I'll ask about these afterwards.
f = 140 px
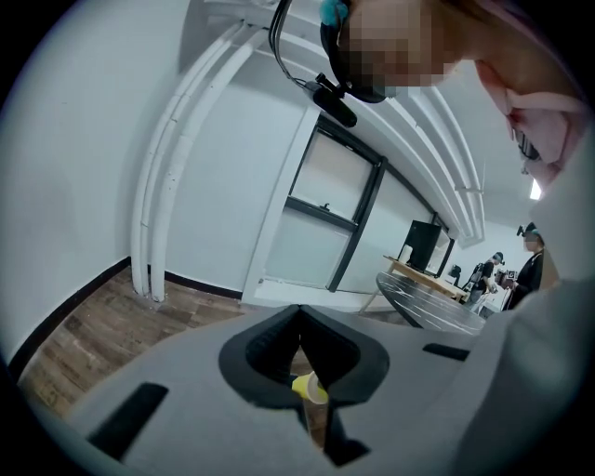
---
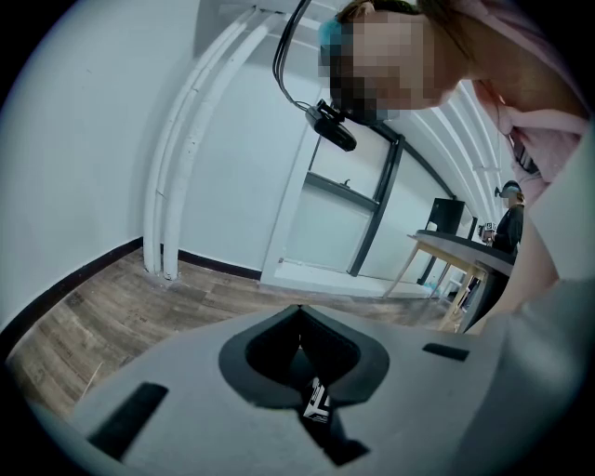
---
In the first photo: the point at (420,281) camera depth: 92.4 cm
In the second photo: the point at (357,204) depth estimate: 130.9 cm
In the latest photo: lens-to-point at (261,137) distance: 75.0 cm
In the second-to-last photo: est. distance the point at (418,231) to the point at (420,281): 56.4 cm
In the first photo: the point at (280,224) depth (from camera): 128.8 cm
